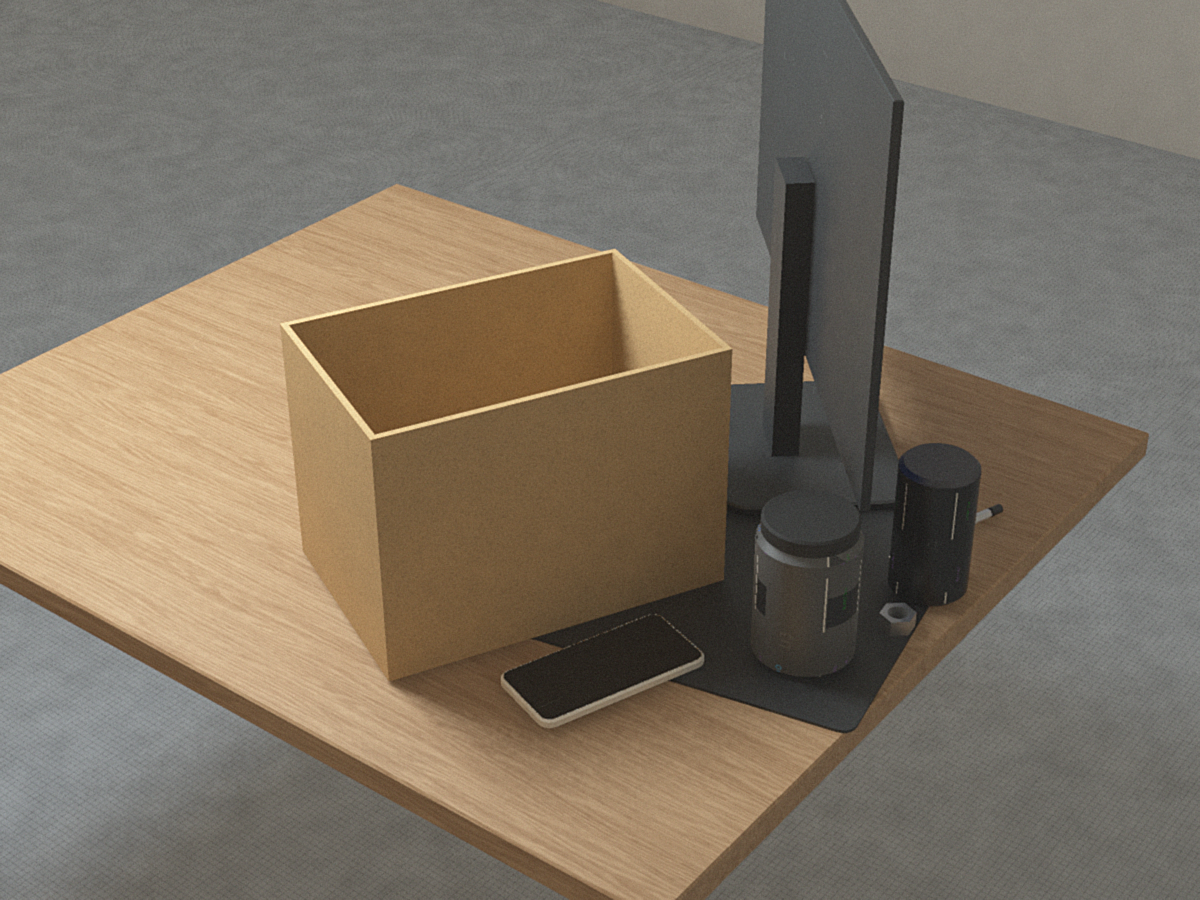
line length the phone at (601, 670) to the nut at (897, 619)	0.24 m
depth at the nut at (897, 619)	1.55 m
excess range of the point at (458, 257) relative to the monitor at (821, 264)	0.53 m
the can at (933, 524) depth value	1.54 m
the point at (715, 343) distance to camera	1.52 m
